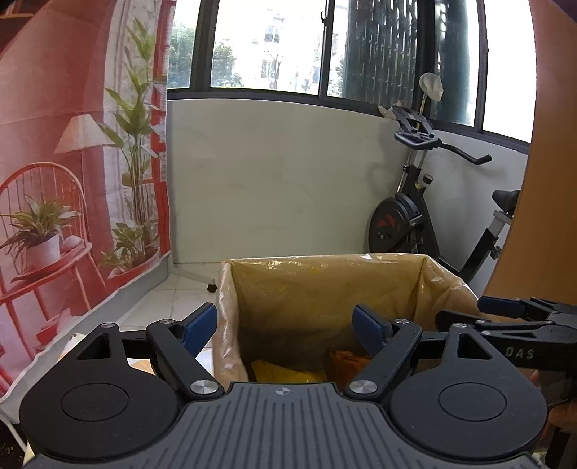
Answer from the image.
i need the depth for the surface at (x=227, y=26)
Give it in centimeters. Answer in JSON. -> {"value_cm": 118.6}
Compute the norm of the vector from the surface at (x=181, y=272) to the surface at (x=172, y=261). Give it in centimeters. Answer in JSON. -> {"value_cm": 9.5}
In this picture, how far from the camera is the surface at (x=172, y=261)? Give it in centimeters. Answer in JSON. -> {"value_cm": 145.8}
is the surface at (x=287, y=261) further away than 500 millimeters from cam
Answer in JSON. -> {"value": false}
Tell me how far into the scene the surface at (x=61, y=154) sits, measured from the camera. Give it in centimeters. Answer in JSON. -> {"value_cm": 60.5}
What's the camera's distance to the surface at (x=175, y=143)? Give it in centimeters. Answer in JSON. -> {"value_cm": 131.6}
